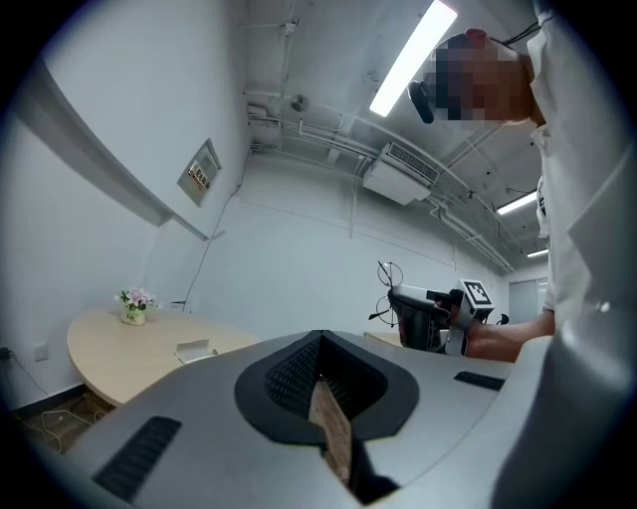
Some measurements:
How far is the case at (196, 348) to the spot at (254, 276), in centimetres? I get 127.4 centimetres.
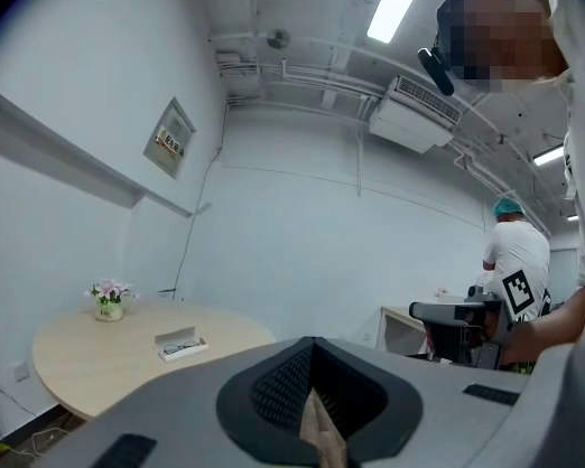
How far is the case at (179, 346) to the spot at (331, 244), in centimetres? I get 159.9 centimetres.
